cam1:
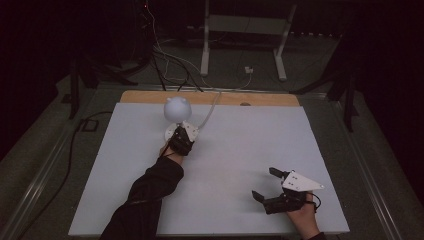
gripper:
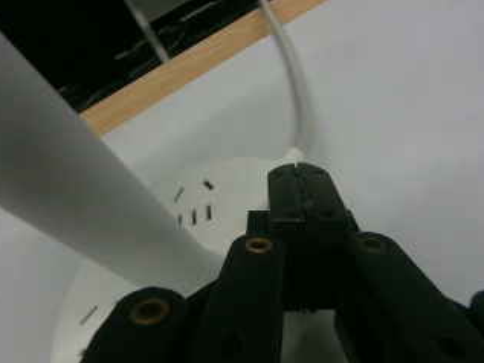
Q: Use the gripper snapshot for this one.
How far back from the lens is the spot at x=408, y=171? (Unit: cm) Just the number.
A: 14.5
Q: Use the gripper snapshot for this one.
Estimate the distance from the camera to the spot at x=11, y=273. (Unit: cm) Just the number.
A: 20.6
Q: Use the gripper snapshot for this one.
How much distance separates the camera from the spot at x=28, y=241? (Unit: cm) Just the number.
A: 21.9
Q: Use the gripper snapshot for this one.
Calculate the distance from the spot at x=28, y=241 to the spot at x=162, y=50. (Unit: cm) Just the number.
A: 151.6
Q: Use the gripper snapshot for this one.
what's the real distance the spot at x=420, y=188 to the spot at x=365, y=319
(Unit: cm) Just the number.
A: 9.5
